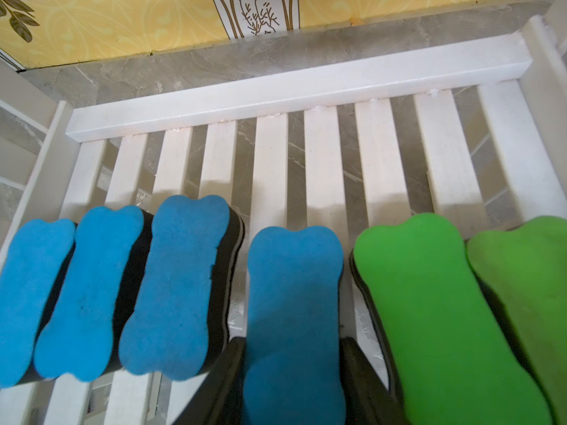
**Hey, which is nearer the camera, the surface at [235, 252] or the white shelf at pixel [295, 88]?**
Closer: the surface at [235, 252]

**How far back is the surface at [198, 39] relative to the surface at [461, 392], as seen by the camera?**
Estimated 0.352 m.

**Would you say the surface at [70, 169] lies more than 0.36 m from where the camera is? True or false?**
false

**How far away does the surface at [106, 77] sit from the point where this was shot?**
Depth: 0.413 m.

